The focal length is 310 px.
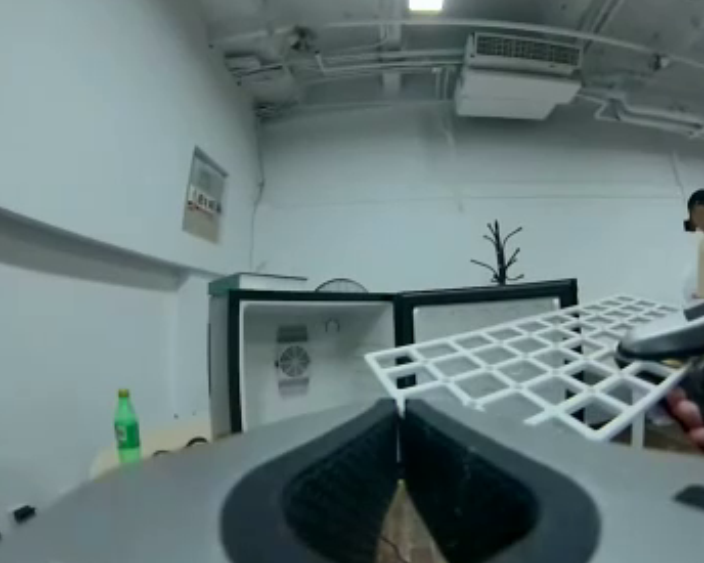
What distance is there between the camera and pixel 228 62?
2.02m

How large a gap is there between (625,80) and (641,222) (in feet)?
4.38

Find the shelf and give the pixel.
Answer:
(539, 351)

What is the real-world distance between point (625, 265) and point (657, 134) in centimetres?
165.9

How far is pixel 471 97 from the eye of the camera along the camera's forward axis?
2088mm

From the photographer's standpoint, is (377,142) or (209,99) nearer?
(209,99)

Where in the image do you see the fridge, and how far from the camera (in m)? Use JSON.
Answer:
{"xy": [293, 351], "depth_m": 0.859}

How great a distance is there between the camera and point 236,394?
0.57 meters

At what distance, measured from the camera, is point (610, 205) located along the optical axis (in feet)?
7.01

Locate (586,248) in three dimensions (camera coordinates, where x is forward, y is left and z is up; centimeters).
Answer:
(215.7, -198.8, 24.0)

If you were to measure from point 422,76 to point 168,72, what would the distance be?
81.47 inches

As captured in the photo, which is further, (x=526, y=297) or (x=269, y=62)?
(x=269, y=62)

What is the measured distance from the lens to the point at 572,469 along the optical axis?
5.4 centimetres

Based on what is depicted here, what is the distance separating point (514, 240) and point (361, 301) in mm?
2043

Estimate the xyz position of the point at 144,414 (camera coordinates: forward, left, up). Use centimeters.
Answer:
(153.6, 115.0, -74.4)

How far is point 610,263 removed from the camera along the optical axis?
2.11 meters

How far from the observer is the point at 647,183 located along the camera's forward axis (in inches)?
81.58

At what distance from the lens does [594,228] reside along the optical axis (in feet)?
7.07

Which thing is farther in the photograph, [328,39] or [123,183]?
[328,39]
